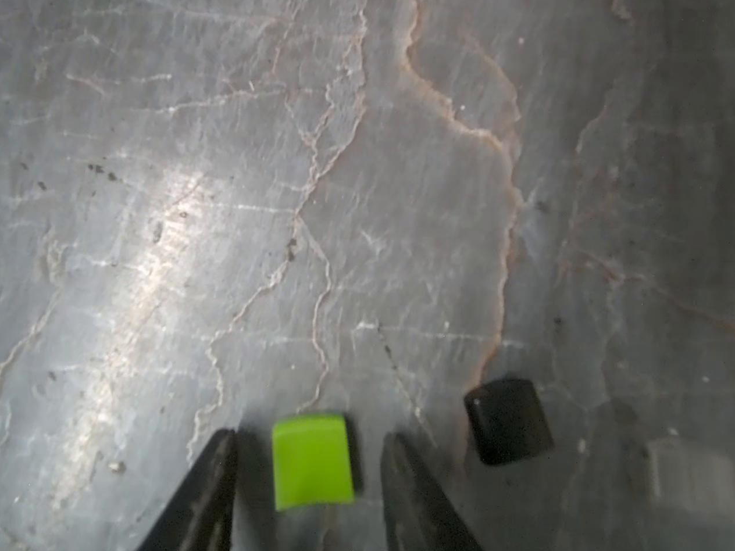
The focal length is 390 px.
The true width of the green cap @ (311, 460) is 2 centimeters.
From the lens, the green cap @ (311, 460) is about 9 centimeters away.
